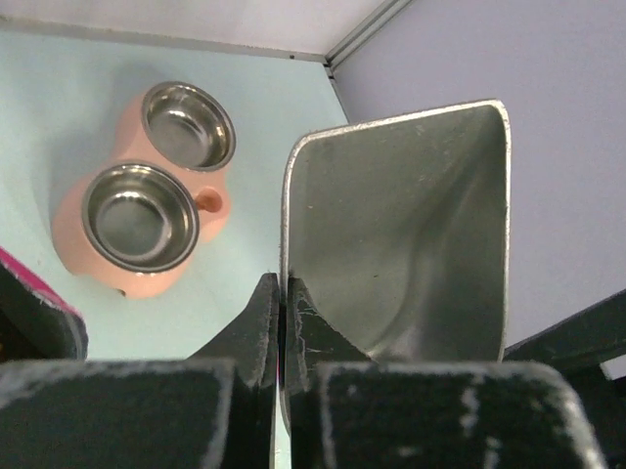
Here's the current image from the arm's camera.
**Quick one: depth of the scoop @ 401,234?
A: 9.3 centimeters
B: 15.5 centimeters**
B

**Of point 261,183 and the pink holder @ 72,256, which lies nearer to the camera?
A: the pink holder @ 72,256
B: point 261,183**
A

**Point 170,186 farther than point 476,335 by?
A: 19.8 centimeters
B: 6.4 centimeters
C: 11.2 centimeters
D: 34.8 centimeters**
D

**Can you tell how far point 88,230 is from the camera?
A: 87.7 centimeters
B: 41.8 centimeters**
B

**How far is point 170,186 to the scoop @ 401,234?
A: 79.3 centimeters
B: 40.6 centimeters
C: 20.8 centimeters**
B

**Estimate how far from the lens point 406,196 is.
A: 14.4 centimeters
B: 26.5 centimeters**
A

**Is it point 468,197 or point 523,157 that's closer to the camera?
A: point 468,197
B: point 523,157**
A

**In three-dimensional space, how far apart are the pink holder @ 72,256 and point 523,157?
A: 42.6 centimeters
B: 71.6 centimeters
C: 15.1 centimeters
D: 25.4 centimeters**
B

